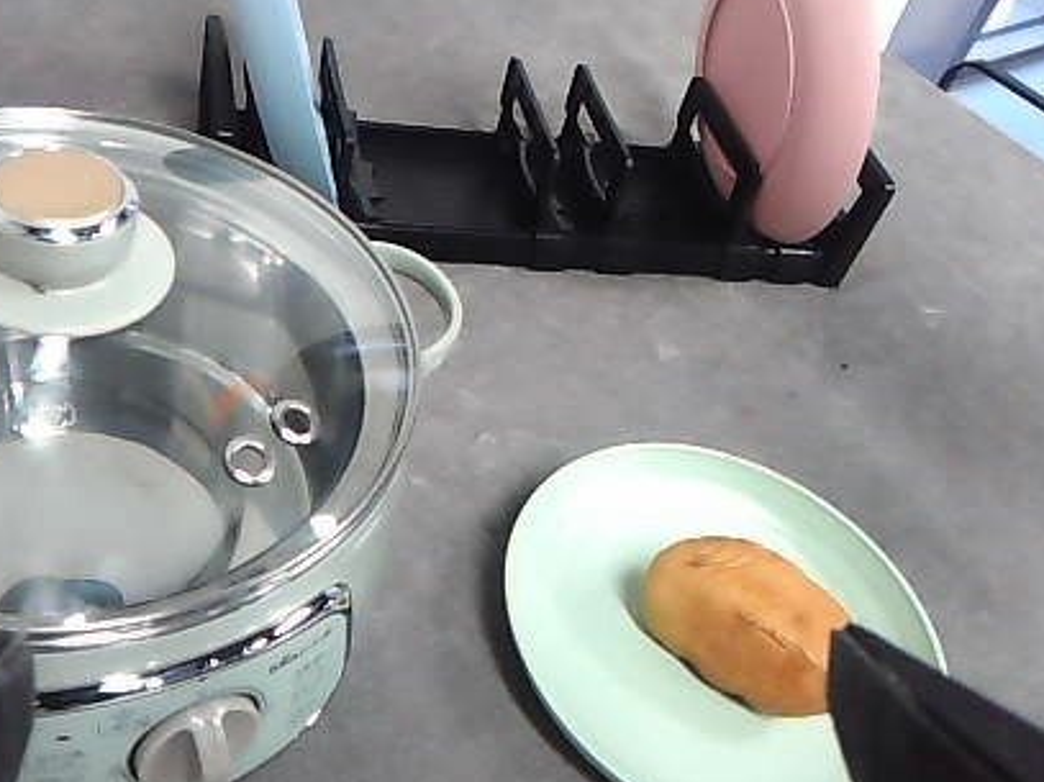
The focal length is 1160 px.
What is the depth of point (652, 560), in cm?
55.7
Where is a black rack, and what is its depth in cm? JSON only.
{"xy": [580, 198], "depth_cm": 73.3}
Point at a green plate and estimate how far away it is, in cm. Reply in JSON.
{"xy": [757, 780], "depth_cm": 48.1}
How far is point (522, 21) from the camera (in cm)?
93.1
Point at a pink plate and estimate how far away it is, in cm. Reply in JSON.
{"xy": [786, 39], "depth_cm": 64.4}
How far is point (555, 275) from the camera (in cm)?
70.2
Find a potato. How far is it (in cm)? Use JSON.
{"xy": [729, 603], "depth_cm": 48.8}
